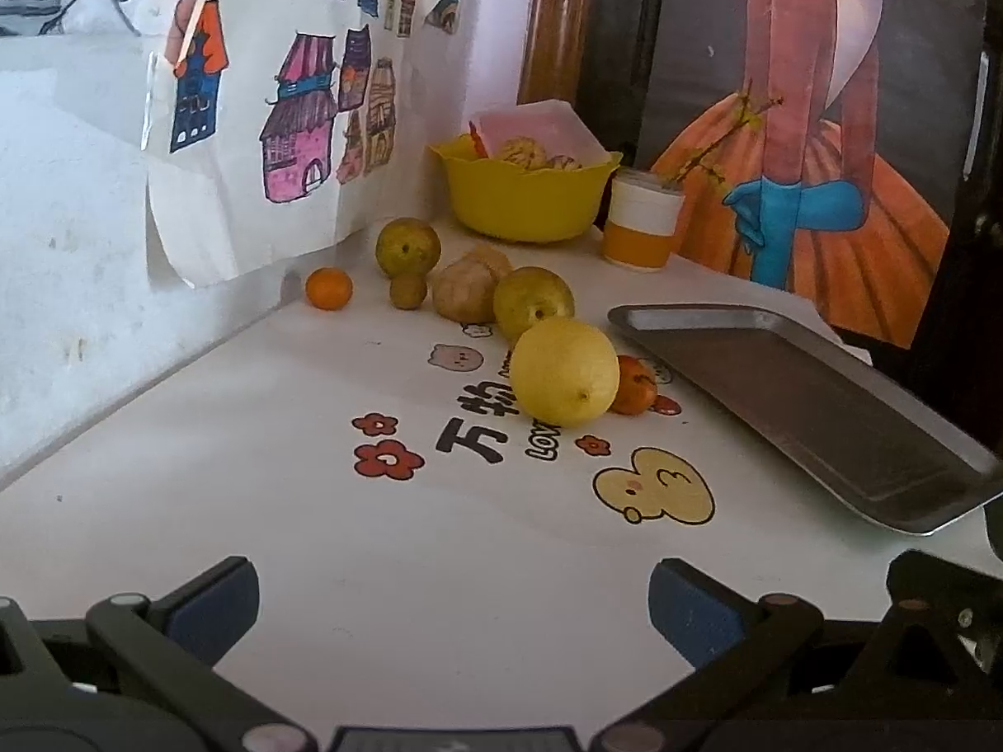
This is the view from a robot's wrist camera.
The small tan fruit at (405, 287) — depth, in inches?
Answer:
Around 16.9 inches.
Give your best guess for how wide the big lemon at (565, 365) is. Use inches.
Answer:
2.2 inches, roughly.
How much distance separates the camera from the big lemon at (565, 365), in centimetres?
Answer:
Roughly 28.8 centimetres from the viewpoint.
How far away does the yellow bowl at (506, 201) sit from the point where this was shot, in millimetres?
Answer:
I'd say 603 millimetres.
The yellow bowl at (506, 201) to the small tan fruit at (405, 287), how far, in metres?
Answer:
My estimate is 0.234 metres.
